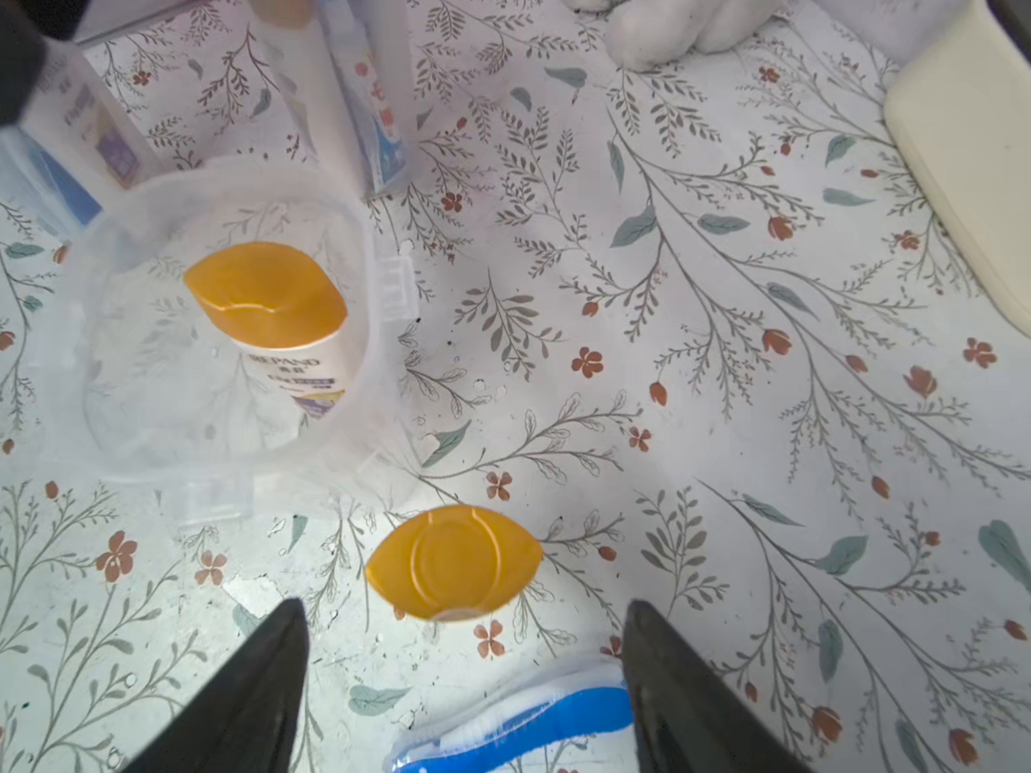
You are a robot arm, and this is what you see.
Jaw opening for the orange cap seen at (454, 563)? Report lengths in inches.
1.2 inches.
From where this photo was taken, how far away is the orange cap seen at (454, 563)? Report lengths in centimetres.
10.3 centimetres.
